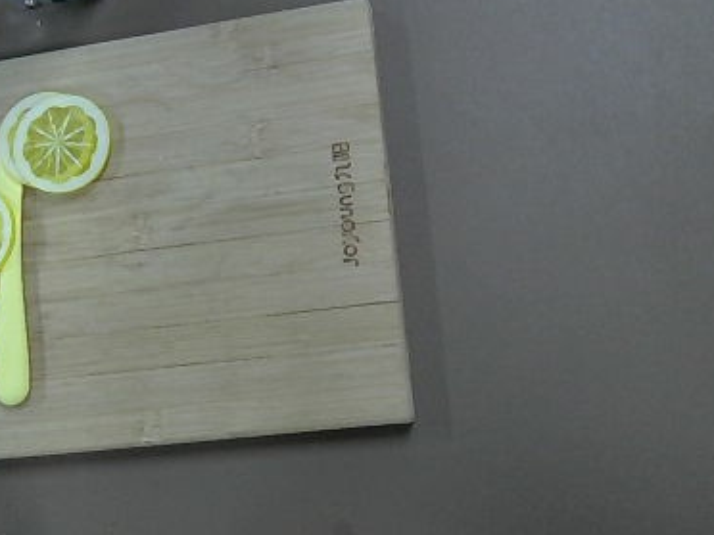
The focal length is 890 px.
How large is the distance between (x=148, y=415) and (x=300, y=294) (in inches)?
4.24

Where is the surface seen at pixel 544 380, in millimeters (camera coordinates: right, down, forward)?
(98, 60, 474)

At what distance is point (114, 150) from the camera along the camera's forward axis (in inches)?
20.20

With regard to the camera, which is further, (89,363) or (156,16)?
(156,16)

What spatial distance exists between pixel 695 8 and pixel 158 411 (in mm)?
368

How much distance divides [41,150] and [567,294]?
1.012 feet

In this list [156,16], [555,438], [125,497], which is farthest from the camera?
[156,16]

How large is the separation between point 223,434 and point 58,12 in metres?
0.283

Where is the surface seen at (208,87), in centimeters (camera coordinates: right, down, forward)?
(-8.6, -10.5, 51.0)

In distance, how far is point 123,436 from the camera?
19.19 inches

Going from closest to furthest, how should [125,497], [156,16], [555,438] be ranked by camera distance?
[555,438]
[125,497]
[156,16]

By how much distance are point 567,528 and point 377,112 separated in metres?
0.242

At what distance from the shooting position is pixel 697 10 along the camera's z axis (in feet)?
1.609

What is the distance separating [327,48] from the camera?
50.2 cm

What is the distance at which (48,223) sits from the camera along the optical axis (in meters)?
0.513

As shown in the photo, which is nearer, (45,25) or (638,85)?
(638,85)

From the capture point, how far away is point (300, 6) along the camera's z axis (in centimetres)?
52.5

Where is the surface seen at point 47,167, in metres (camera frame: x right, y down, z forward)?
(-0.180, -0.058, 0.507)

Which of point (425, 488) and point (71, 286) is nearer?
point (425, 488)

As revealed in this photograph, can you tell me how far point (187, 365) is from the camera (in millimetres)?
488

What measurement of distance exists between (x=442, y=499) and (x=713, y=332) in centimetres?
16.4

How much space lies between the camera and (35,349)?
0.502m

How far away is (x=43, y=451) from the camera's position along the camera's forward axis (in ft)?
1.619
